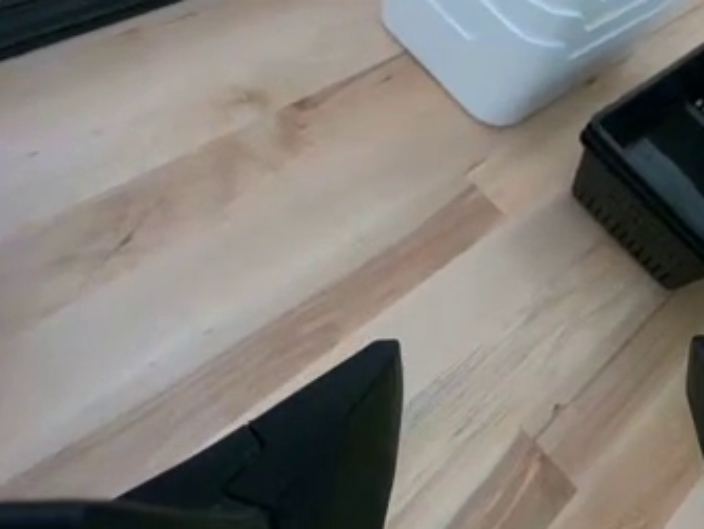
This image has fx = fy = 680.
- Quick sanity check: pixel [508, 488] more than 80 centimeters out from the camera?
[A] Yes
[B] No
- [B] No
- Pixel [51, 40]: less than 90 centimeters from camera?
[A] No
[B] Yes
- [B] Yes
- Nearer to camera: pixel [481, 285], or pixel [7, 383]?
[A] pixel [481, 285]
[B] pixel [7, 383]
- [B] pixel [7, 383]
